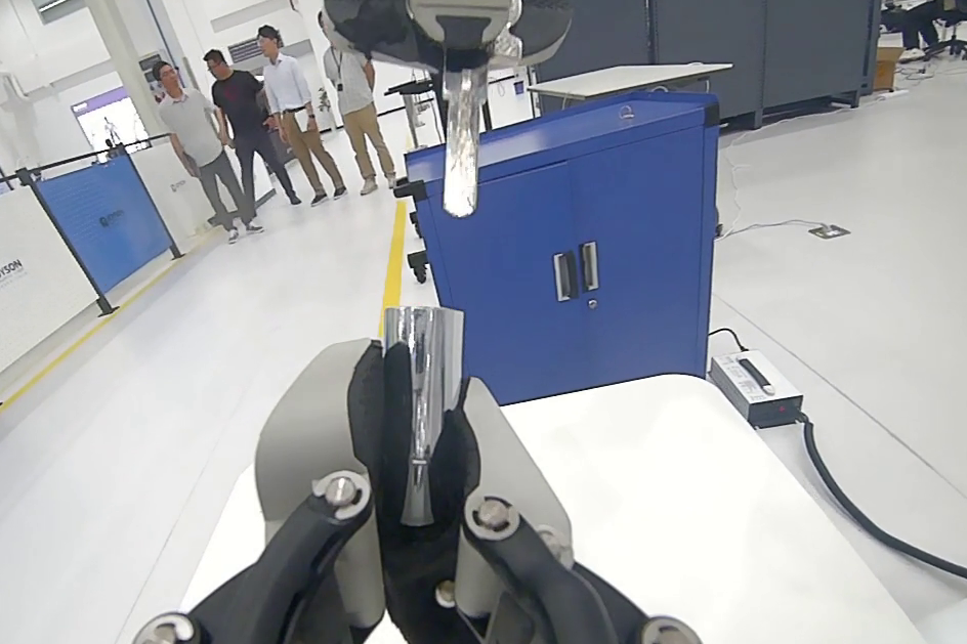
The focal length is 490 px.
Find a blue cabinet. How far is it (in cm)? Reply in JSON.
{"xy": [574, 233], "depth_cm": 102.2}
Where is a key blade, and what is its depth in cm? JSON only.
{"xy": [460, 151], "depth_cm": 11.2}
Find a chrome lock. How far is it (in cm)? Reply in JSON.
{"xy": [420, 418], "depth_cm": 11.4}
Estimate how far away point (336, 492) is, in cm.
8.7
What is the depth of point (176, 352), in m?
2.753
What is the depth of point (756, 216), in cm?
238.2
